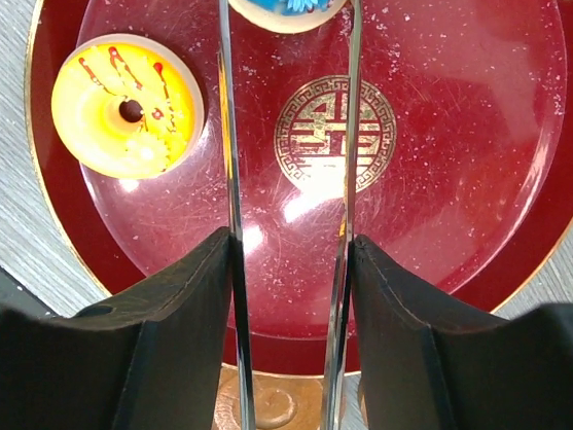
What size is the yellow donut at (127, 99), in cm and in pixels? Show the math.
True size ≈ 6.5 cm
Opposite edges: (96, 169), (159, 44)
Size in pixels = √((159 - 96)² + (169 - 44)²) = 140 px
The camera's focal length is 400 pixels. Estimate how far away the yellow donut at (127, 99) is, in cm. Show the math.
Depth = focal length · true size / size in pixels = 400 · 6.5 / 140 = 18.6 cm
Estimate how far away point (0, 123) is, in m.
0.21
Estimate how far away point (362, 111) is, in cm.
22.3
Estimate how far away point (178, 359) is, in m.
0.08
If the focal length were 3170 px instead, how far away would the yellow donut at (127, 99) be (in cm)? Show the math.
Depth = focal length · true size / size in pixels = 3170 · 6.5 / 140 = 147.2 cm
